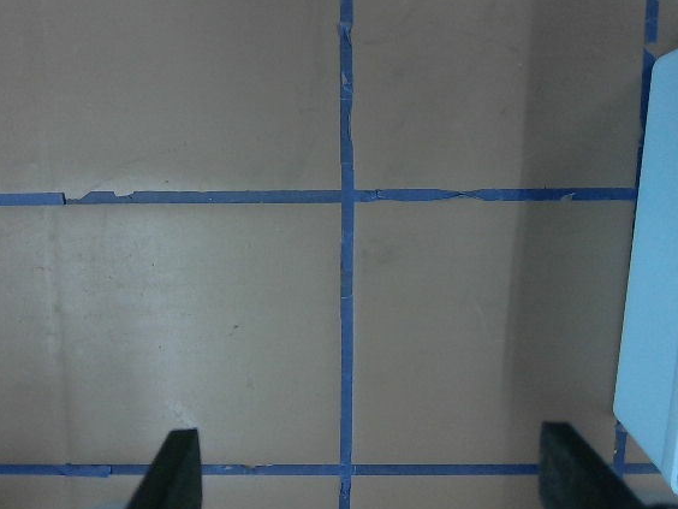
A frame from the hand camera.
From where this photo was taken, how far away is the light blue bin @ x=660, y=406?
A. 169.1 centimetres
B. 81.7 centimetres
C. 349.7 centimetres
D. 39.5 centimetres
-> D
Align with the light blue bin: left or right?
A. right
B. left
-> A
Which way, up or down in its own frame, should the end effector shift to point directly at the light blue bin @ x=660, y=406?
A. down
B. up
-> A
